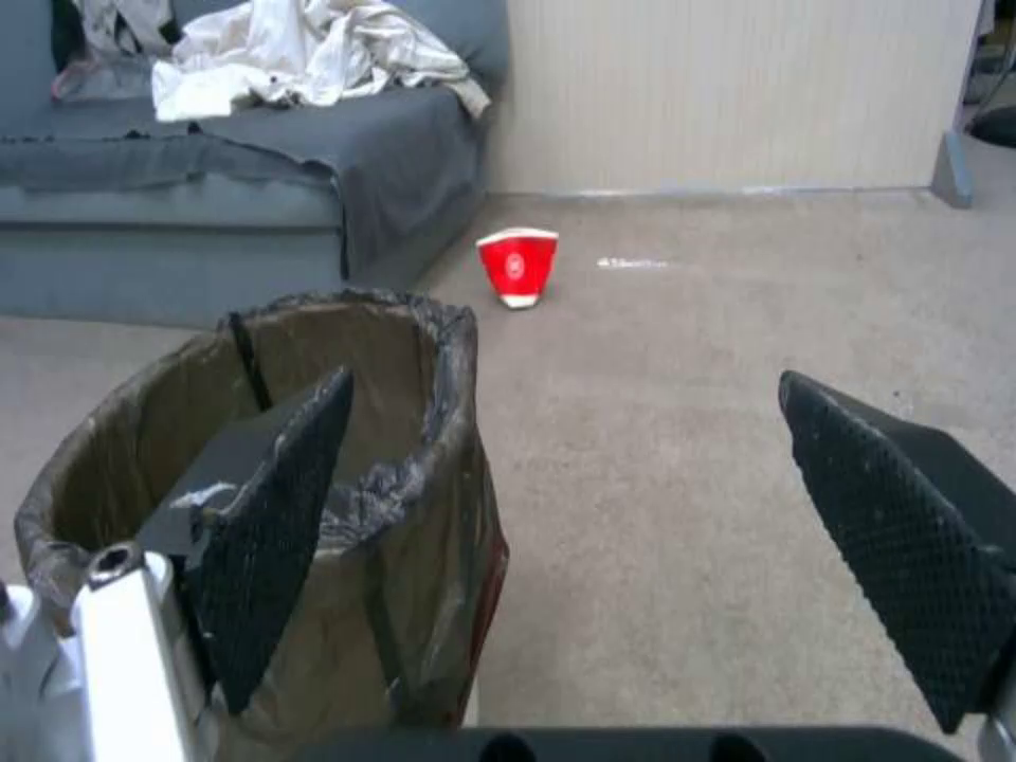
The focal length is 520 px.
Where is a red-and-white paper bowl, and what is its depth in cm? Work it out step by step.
Position in the image: (518, 266)
Endpoints: (485, 268), (554, 268)
Size in the image = 554 - 485 = 69 px
True size ≈ 13.0 cm
Distance = focal length × true size / size in the image = 520 × 13.0 / 69 = 98.0 cm
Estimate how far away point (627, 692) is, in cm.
42.5
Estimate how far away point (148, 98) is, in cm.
134.4
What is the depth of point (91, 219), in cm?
100.3
